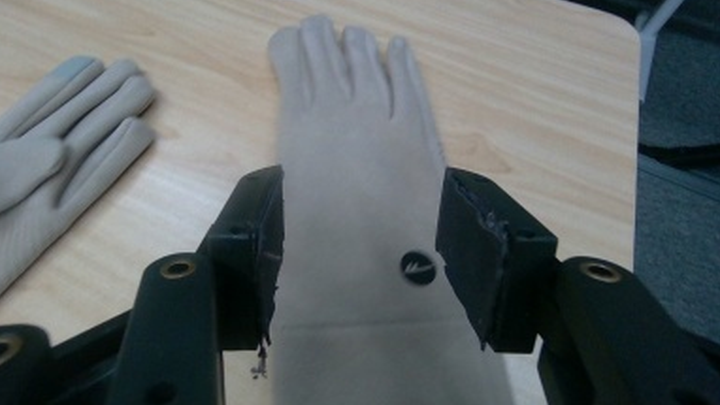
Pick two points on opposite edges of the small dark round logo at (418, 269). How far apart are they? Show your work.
Actual span ≈ 1.4 cm
Endpoints: (405, 256), (430, 281)
Span in the image = sqrt((430 - 405)^2 + (281 - 256)^2) = 35 px
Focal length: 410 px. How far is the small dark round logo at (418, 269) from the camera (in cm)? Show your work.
Distance from the camera = focal length * actual span / span in the image = 410 * 1.4 / 35 = 16.4 cm
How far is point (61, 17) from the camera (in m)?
0.268
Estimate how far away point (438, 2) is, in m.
0.301
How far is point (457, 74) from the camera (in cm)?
25.5
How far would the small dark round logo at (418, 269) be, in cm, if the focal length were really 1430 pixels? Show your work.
Distance from the camera = focal length * actual span / span in the image = 1430 * 1.4 / 35 = 57.2 cm
